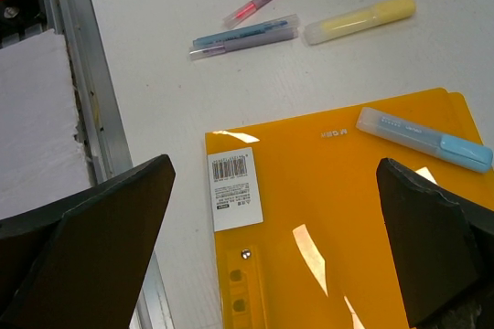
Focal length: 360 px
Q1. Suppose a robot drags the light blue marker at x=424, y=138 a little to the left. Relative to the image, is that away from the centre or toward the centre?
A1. Toward the centre

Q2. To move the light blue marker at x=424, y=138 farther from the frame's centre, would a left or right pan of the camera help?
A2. Left

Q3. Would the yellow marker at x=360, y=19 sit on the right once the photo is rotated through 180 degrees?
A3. No

